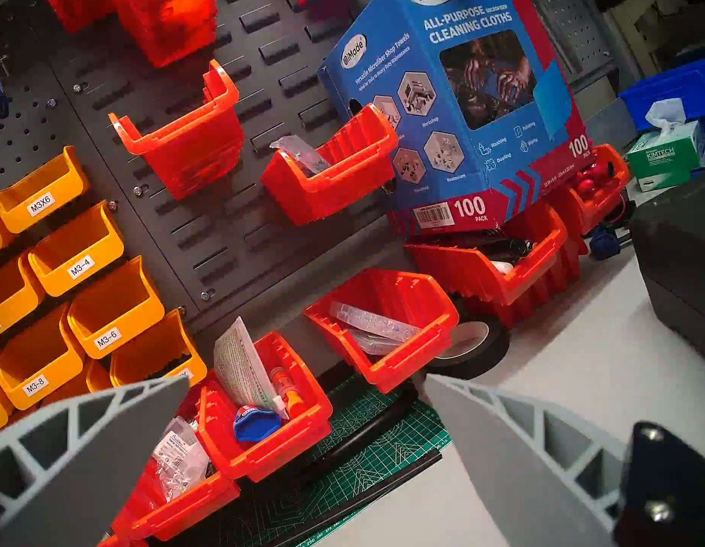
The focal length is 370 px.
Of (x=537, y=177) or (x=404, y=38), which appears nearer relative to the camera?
(x=404, y=38)

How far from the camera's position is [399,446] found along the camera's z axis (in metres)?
0.384

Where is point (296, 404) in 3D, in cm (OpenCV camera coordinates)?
(-4.6, 11.5, 31.4)

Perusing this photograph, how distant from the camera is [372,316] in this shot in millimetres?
367

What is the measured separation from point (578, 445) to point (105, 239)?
394 millimetres

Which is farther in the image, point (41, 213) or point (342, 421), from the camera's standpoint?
point (342, 421)

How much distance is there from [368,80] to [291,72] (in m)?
0.144

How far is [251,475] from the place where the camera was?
0.292m

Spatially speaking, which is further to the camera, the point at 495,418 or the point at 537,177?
the point at 537,177

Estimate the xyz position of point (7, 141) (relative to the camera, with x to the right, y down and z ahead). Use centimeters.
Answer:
(-41.2, -16.4, 35.0)

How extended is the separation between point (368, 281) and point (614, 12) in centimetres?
104.4

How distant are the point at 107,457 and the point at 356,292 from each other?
40.4cm

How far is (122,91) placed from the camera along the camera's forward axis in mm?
394

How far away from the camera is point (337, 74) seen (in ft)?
1.368

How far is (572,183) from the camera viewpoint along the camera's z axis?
1.305ft

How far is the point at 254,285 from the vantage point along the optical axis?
1.507 feet

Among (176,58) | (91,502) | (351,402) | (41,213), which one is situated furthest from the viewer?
(351,402)

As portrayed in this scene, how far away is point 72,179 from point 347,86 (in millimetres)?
312

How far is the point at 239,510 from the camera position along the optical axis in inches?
15.48

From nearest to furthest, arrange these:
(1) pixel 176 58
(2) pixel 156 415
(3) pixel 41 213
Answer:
1. (2) pixel 156 415
2. (3) pixel 41 213
3. (1) pixel 176 58

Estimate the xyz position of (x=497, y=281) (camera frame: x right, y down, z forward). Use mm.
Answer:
(140, 7, 360)

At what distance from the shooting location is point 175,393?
9.4 cm

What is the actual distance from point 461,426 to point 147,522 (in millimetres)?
298
